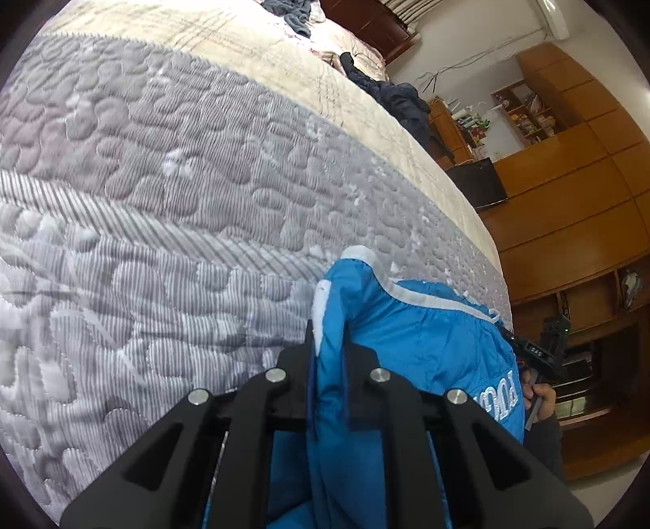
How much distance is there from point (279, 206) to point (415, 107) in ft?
1.771

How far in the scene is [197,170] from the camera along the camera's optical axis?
0.366 feet

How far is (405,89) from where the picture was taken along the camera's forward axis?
484 mm

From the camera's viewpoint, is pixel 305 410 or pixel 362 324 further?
pixel 362 324

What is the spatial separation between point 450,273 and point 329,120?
0.236 m

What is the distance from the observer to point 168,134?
102mm

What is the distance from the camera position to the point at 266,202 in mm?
138

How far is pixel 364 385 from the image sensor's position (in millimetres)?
73

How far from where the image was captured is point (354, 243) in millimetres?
180

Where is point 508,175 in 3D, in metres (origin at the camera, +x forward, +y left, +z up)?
(1.442, -1.406, 0.713)

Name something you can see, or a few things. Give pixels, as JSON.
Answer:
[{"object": "blue garment", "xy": [427, 338]}]

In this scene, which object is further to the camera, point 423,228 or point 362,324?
point 423,228

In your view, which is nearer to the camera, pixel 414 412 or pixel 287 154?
pixel 414 412

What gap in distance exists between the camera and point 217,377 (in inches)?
3.67

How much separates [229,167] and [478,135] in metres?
3.290

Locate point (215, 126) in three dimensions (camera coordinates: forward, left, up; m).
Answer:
(0.125, 0.068, 0.088)

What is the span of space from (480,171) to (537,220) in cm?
61.0

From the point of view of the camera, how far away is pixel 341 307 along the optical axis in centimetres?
11.7
